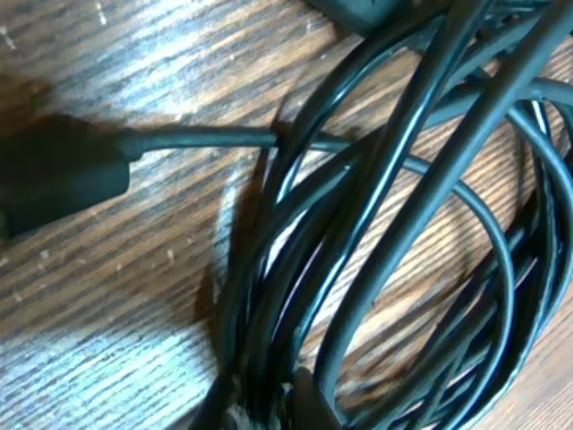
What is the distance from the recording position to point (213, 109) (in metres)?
0.09

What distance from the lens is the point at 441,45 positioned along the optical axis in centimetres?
7.8

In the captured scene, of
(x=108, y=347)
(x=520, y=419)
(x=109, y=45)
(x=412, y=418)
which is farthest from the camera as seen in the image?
(x=520, y=419)

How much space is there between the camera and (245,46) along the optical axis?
0.281 ft

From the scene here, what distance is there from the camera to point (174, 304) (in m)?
0.10

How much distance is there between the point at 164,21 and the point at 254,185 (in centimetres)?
3.4

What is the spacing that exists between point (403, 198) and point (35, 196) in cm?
8.0

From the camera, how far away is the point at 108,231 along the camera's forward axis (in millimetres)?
87

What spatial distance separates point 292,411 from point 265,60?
5.7 centimetres

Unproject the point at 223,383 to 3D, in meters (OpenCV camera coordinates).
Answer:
(-0.010, 0.027, 0.082)

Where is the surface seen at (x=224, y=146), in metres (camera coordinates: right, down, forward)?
(-0.011, -0.012, 0.090)

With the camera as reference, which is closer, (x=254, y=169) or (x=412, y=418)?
(x=254, y=169)

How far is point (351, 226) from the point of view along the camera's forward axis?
0.265ft

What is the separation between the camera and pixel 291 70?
9.2 centimetres

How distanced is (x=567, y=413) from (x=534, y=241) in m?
0.15

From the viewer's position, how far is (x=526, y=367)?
0.20 meters

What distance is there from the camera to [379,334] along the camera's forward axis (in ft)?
0.46

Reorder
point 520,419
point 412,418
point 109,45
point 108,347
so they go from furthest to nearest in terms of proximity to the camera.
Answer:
point 520,419 > point 412,418 > point 108,347 > point 109,45

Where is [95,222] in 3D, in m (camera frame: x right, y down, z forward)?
(-0.032, 0.001, 0.085)

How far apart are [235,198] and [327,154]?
21 millimetres

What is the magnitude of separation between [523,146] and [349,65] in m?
0.07

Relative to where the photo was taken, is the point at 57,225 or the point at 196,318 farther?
the point at 196,318

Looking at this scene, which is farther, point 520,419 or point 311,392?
point 520,419
